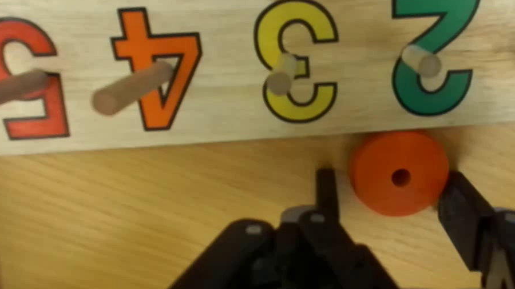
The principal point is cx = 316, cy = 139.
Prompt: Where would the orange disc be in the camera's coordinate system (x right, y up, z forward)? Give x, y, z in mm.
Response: [31, -6, 153]

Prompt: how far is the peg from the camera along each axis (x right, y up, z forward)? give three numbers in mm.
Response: [-9, 16, 109]

